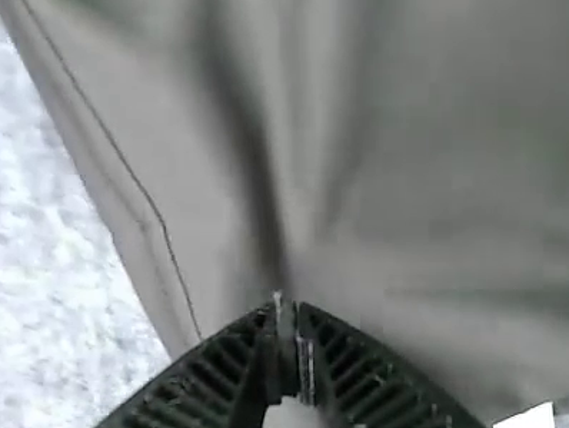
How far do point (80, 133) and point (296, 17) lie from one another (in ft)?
0.204

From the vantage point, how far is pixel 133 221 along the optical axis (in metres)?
0.171

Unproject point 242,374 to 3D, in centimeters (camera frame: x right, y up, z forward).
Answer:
(-0.7, -2.6, 10.7)

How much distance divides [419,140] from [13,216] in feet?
0.357

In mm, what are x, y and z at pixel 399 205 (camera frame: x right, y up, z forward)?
(28, 2, 157)

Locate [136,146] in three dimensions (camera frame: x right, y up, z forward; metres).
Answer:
(-0.037, 0.017, 0.165)

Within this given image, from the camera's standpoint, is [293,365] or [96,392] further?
[96,392]

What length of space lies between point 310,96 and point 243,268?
0.150 feet

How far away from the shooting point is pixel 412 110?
15.3 centimetres

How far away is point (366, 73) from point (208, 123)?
40 millimetres

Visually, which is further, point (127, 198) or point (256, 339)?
point (127, 198)

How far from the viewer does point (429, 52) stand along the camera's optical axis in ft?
0.490

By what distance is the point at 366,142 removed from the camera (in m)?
0.155

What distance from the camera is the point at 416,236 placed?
15.7 centimetres

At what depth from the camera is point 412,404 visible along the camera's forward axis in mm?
95

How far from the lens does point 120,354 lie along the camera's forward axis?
18.3cm

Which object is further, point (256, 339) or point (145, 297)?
point (145, 297)

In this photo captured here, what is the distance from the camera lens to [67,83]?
0.542 ft

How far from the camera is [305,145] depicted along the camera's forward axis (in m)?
0.158

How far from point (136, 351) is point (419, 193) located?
8.9 cm
